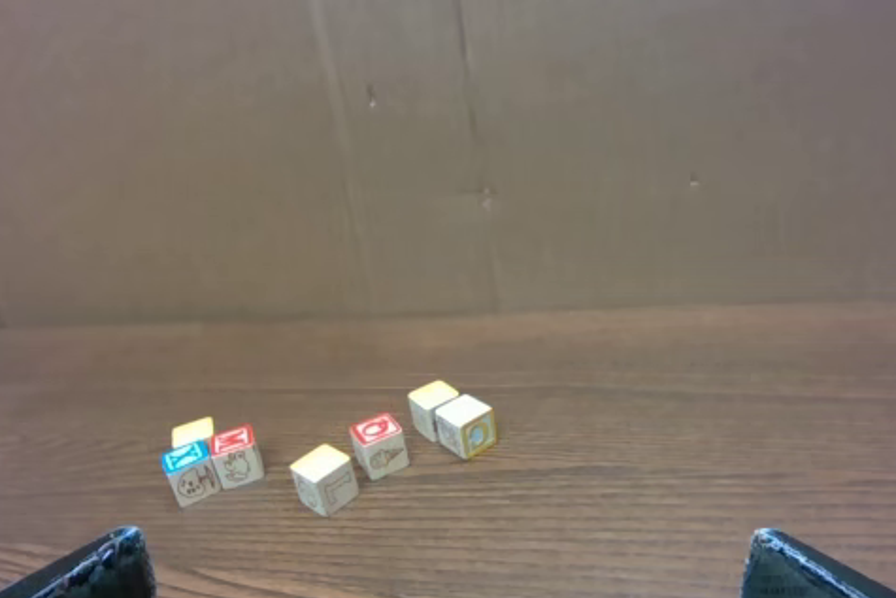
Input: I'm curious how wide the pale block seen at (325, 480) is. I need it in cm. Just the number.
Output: 4.0
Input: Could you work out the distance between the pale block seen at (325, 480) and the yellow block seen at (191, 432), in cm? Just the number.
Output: 13.9
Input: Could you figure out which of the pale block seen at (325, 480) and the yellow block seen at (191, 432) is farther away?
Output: yellow block
